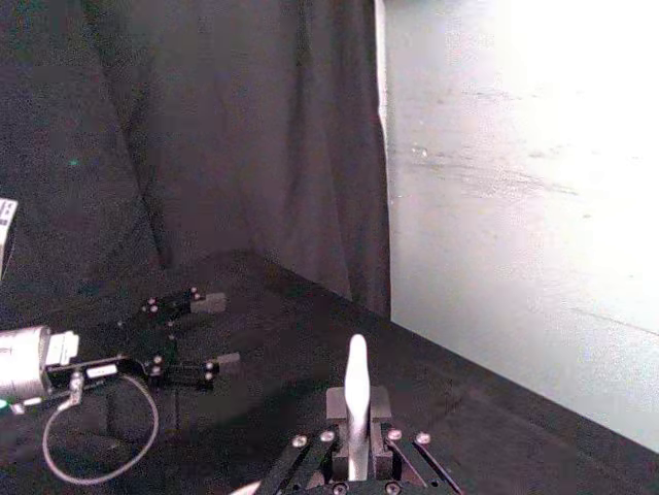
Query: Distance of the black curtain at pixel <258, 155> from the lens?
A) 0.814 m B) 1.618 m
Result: A
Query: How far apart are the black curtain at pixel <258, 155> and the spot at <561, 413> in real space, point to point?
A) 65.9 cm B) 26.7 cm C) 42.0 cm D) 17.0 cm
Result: A
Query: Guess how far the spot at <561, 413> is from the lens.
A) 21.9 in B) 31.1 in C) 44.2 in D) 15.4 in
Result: D
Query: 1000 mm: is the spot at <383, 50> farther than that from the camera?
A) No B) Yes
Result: A
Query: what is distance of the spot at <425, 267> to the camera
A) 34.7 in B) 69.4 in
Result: A
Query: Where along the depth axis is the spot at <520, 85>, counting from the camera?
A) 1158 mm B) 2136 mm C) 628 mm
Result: C
